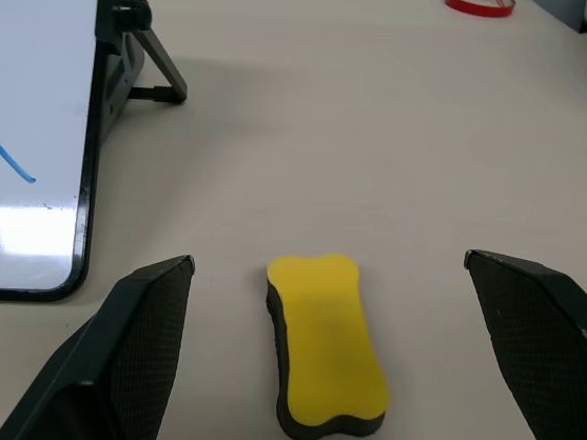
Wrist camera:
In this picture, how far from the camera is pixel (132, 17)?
Close to 19.5 centimetres.

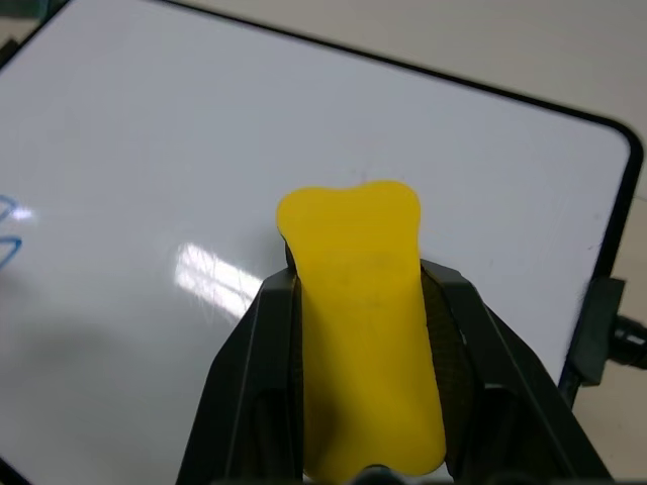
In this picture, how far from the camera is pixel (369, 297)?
Close to 9.2 centimetres.

